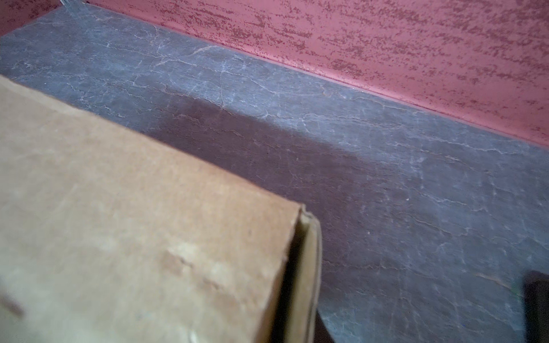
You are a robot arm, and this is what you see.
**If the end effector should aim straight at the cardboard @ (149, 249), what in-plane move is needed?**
Before approaching the cardboard, the arm must first move 1.4 inches left and 1.5 inches up.

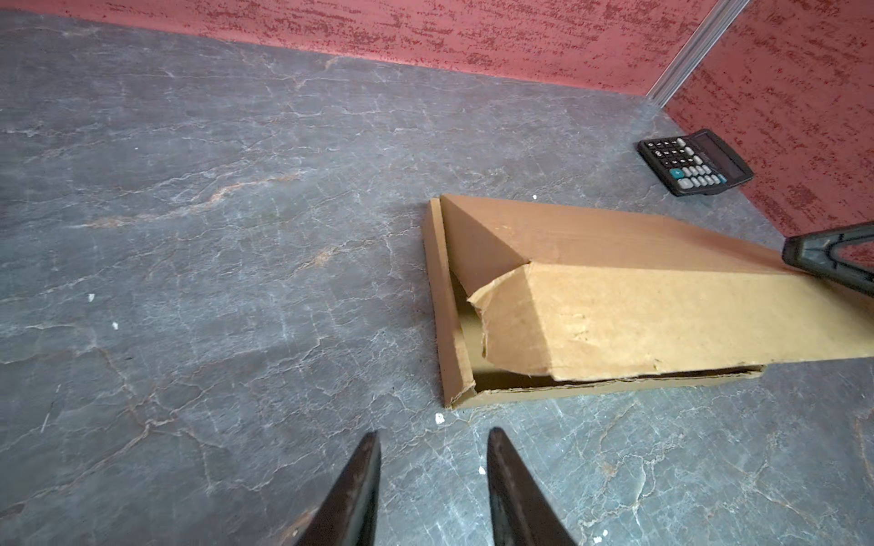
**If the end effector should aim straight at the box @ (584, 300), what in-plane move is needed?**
Before approaching the box, the arm must first move 2.7 inches right and 0.6 inches up.

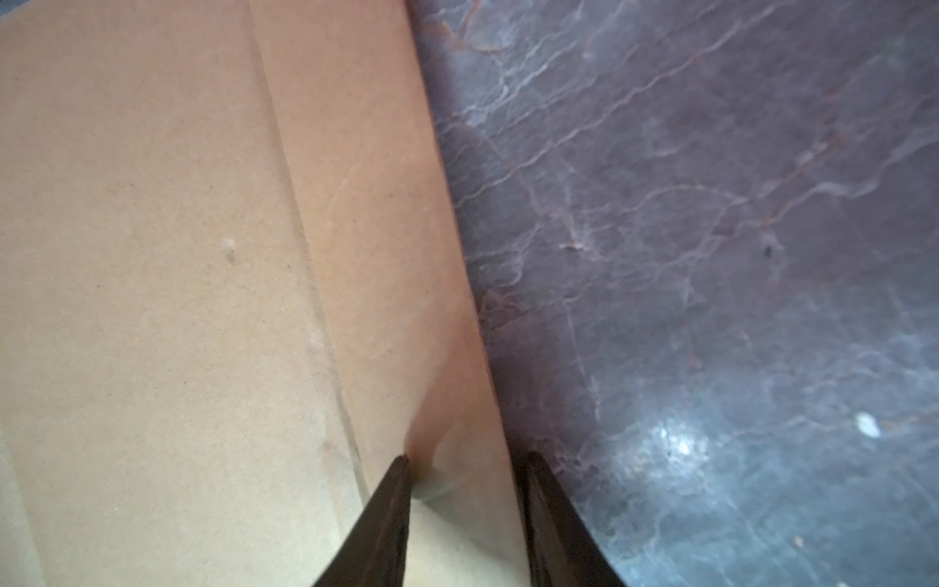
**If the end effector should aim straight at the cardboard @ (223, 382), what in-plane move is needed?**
Before approaching the cardboard, the arm must first move 3.0 inches left and 0.5 inches up.

